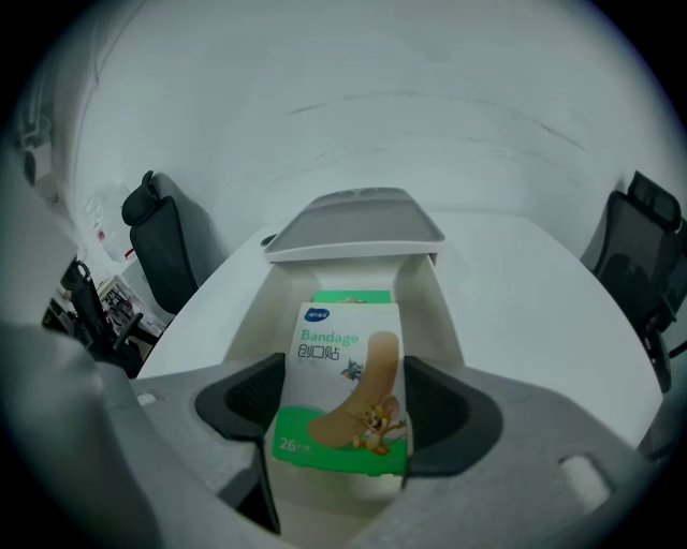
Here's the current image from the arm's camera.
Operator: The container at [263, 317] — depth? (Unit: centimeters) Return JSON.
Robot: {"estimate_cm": 15.2}
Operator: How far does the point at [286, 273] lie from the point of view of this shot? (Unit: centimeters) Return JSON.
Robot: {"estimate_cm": 19.5}
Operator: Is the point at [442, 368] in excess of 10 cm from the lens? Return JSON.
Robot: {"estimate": false}
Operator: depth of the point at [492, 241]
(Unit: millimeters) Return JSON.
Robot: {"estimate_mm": 280}
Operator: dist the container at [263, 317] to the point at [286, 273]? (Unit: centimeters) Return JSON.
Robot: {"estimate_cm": 6.3}
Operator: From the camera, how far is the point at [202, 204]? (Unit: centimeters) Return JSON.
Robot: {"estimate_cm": 48.7}
